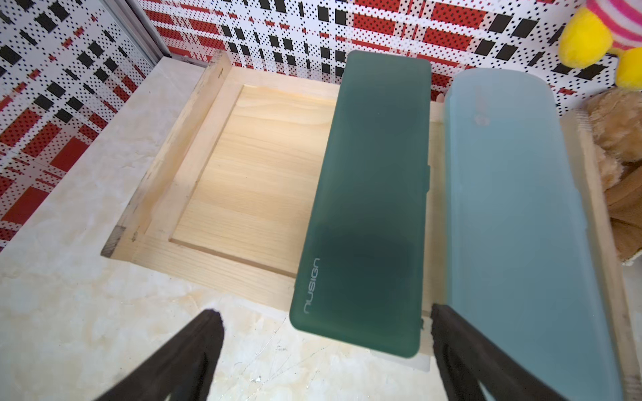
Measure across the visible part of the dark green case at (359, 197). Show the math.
Real span ~ 7.2 cm
Edges: (317, 189), (425, 210)
Span in the image = sqrt((425 - 317)**2 + (210 - 189)**2) = 110 px
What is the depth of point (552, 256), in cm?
13.8
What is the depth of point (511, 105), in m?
0.186
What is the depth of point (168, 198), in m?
0.178
